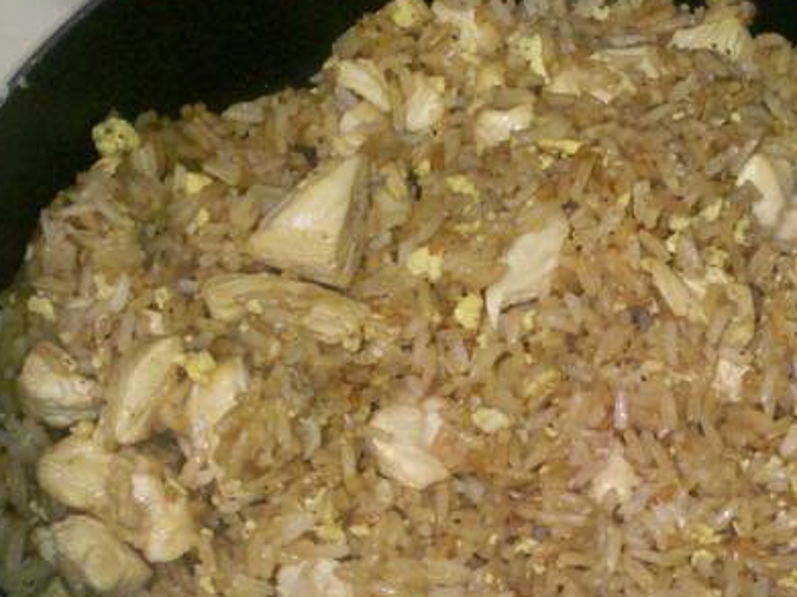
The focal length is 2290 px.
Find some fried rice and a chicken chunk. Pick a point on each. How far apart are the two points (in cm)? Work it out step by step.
Fried rice: pixel (530, 441), depth ≈ 52.6 cm
Chicken chunk: pixel (286, 306), depth ≈ 53.3 cm
Offset across the image ≈ 6.5 cm
Depth offset = 53.3 − 52.6 = 0.7 cm
Straight-line distance = √(offset across the image² + depth offset²) = √(6.5² + 0.7²) = 6.5 cm
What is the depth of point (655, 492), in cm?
52.1
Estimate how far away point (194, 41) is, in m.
0.571
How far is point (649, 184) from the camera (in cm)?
54.9
